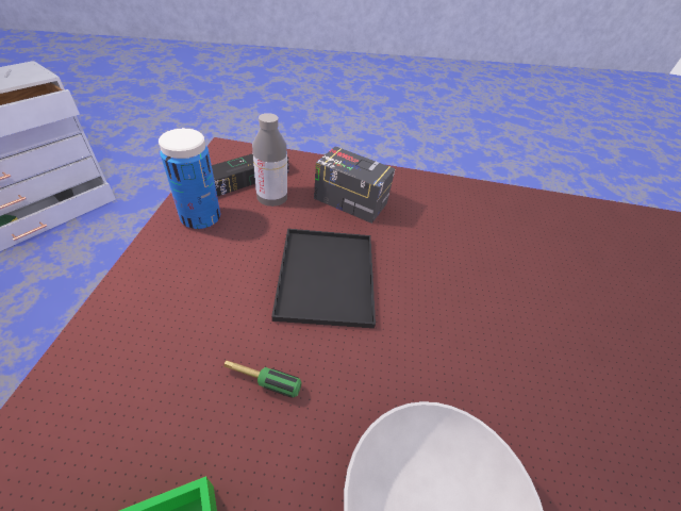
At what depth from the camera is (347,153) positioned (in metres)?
0.642

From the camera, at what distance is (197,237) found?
1.878 ft

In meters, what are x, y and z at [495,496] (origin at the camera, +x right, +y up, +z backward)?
(0.153, -0.239, -0.351)

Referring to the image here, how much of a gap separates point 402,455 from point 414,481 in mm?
26

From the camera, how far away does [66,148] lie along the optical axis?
4.738 ft

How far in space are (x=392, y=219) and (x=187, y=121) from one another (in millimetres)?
2055

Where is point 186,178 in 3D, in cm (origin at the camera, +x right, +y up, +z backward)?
(-22.0, 11.1, -50.8)

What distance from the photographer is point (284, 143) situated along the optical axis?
0.582 metres

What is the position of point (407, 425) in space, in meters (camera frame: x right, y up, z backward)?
(0.071, -0.182, -0.380)

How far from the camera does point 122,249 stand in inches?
57.88

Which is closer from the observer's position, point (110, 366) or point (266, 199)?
point (110, 366)

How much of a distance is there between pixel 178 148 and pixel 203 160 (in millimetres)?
38

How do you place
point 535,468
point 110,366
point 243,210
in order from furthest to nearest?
point 243,210 > point 110,366 > point 535,468

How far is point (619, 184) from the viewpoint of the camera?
223.1cm

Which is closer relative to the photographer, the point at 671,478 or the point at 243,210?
the point at 671,478

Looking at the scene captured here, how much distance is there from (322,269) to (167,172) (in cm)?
26.6

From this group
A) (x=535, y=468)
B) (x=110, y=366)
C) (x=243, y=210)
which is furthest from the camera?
(x=243, y=210)

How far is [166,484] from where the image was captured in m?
0.344

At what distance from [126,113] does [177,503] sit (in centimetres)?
251.9

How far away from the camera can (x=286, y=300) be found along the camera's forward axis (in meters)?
0.502

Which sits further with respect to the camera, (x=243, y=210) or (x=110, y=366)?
(x=243, y=210)

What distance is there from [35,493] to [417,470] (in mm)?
366

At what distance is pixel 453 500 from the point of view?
35.5 cm
